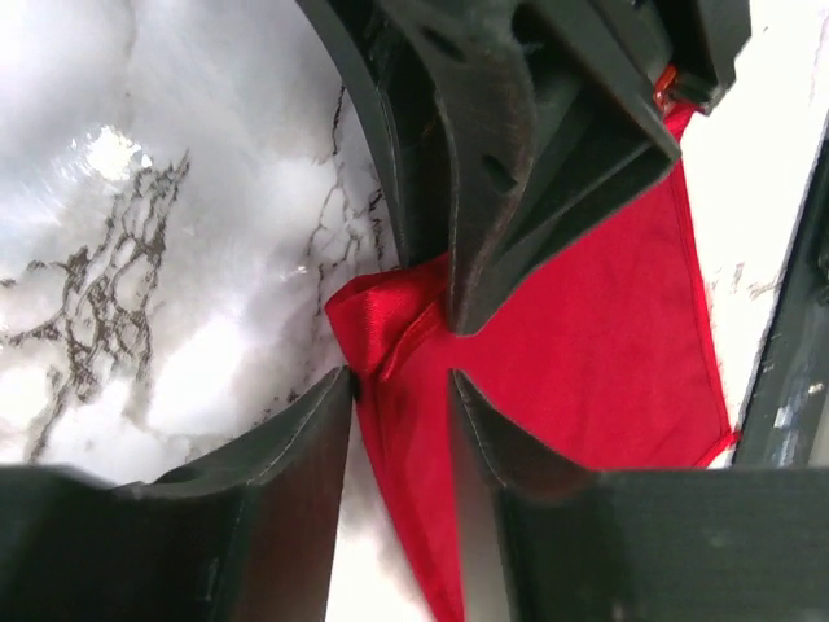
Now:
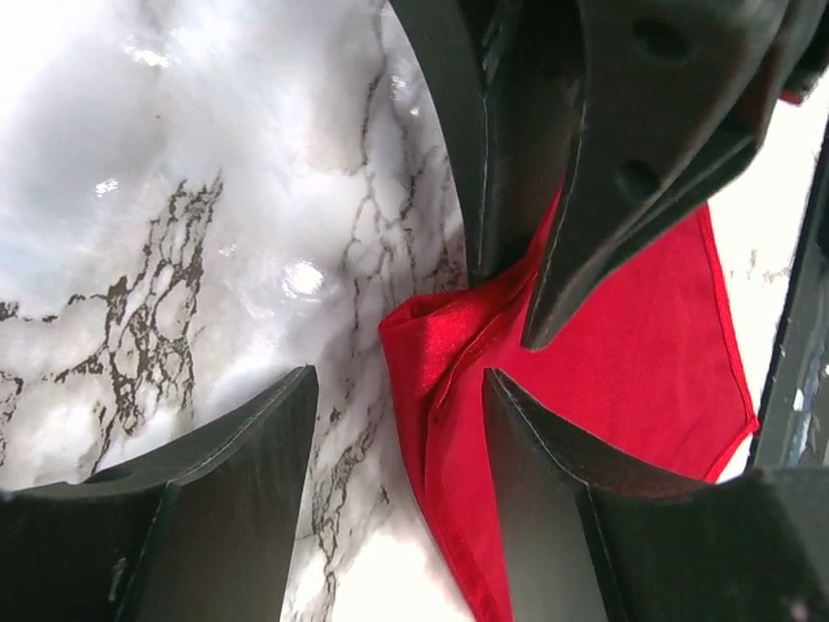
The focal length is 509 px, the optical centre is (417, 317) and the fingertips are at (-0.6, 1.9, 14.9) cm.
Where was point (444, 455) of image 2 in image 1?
[407, 445]
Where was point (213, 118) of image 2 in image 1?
[182, 99]
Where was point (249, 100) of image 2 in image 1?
[220, 84]
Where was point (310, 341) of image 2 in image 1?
[271, 321]
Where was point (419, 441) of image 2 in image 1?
[375, 424]
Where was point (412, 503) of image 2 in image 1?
[372, 490]
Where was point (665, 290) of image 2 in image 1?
[641, 298]
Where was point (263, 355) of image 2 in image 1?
[222, 333]
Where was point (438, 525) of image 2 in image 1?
[400, 515]
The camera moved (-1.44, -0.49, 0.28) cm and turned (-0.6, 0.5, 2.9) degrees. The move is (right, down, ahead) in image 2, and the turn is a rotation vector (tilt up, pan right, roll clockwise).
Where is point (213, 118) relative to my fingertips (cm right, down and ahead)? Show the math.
In image 1: (182, 99)
Lens distortion: small
Without the rotation = (182, 99) rotated by (0.6, -0.5, -2.9) degrees = (165, 104)
Disparity in x = 165 - 213 = -48 px
Pixels from centre = 165 - 417 = -252 px
Depth = (focal length * move right - pixels from centre * move ahead) / disparity = (509 * (-1.44) - (-252) * 0.28) / (-48) = (-732.96 - (-70.56)) / (-48) = -662.4 / (-48) = 13.8 cm
Right of the camera = (x - centre x) * depth / focal length = (213 - 417) * 13.8 / 509 = -5.5 cm
Down from the camera = (y - centre y) * depth / focal length = (118 - 317) * 13.8 / 509 = -5.4 cm
From the fingertips = (right, down, depth) - fingertips = (-5.5, -5.4, 13.8) - (-0.6, 1.9, 14.9) = (-4.9, -7.3, -1.1) cm
Between the fingers? no
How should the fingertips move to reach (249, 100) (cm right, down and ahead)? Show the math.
In image 1: (220, 84)
Lens distortion: small
Without the rotation = (220, 84) rotated by (0.6, -0.5, -2.9) degrees = (202, 87)
Disparity in x = 202 - 249 = -47 px
Pixels from centre = 202 - 417 = -215 px
Depth = (focal length * move right - pixels from centre * move ahead) / disparity = (509 * (-1.44) - (-215) * 0.28) / (-47) = (-732.96 - (-60.2)) / (-47) = -672.76 / (-47) = 14.3 cm
Right of the camera = (x - centre x) * depth / focal length = (249 - 417) * 14.3 / 509 = -4.7 cm
Down from the camera = (y - centre y) * depth / focal length = (100 - 317) * 14.3 / 509 = -6.1 cm
From the fingertips = (right, down, depth) - fingertips = (-4.7, -6.1, 14.3) - (-0.6, 1.9, 14.9) = (-4.1, -8.0, -0.6) cm
Between the fingers? no
